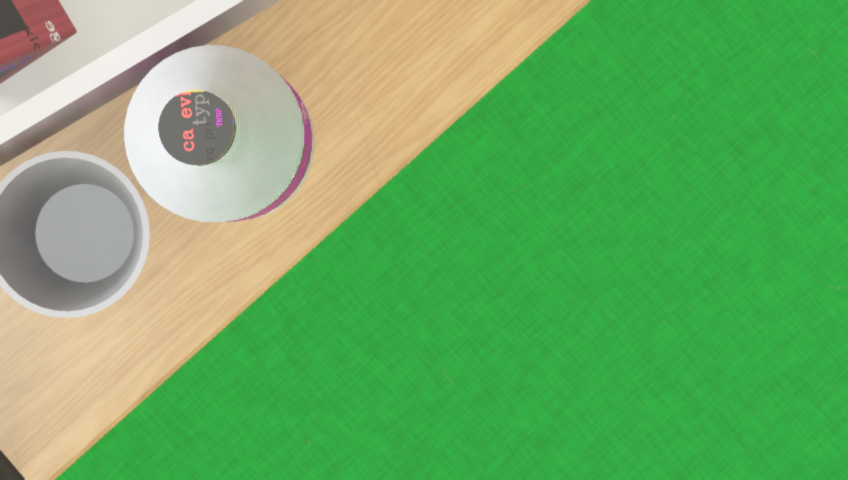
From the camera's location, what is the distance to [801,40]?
2642mm

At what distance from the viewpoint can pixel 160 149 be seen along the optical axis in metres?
1.49

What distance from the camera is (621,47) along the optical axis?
2.64 metres

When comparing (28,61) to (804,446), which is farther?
(804,446)

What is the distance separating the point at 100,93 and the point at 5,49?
0.157 ft

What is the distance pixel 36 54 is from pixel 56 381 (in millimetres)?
161

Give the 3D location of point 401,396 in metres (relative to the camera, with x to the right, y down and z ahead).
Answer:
(-0.017, 0.116, 2.645)

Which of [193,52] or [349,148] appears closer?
[193,52]

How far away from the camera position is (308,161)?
1660 millimetres

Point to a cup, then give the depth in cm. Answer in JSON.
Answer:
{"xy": [70, 234], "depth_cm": 171.2}

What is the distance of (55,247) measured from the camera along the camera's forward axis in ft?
5.62

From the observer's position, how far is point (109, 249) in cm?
171.2

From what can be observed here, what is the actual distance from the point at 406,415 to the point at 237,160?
1175mm

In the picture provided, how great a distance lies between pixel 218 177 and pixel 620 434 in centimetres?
119.3

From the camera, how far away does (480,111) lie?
264.3 cm

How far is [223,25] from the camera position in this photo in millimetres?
1666

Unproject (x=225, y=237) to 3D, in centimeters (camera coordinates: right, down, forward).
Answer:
(-9.5, -0.1, 171.6)

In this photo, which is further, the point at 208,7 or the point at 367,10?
the point at 367,10
